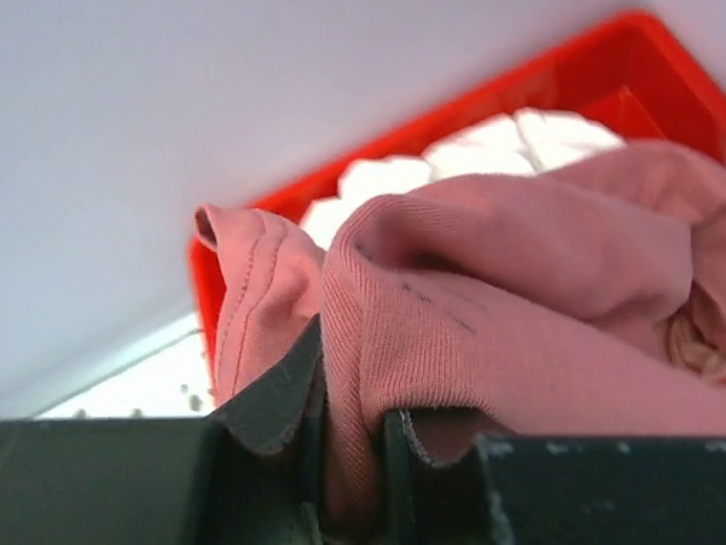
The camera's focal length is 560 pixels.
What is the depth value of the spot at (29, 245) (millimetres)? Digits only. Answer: 452
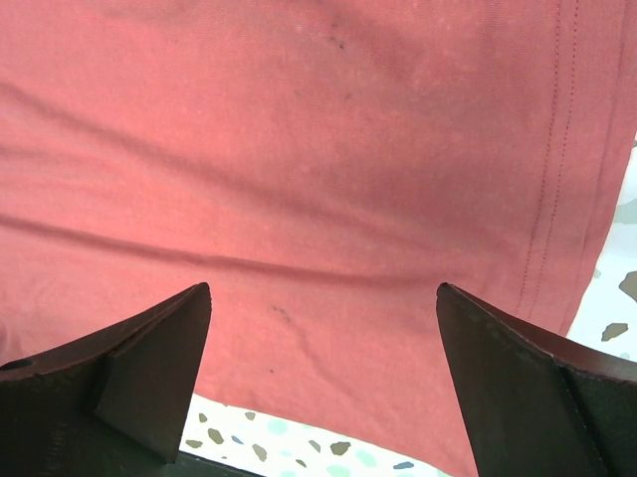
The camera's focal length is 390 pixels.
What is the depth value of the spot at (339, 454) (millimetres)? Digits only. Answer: 288
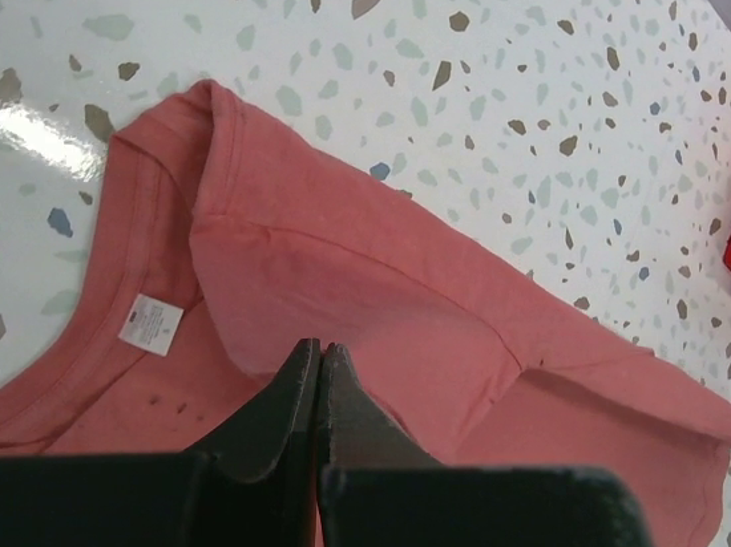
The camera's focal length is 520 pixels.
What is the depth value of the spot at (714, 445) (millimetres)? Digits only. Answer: 535
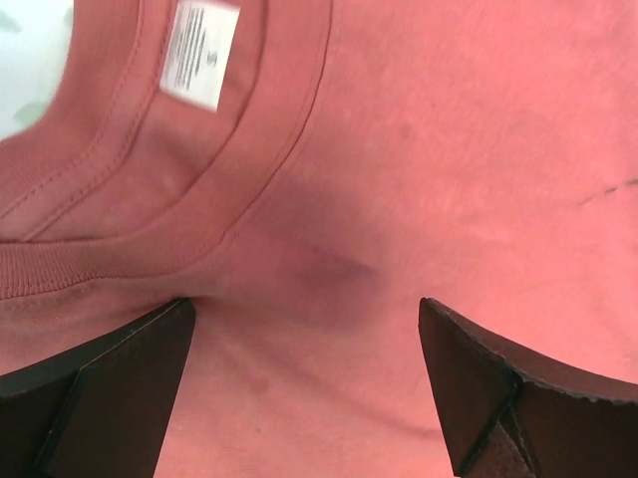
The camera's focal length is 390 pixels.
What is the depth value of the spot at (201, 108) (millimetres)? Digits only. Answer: 140
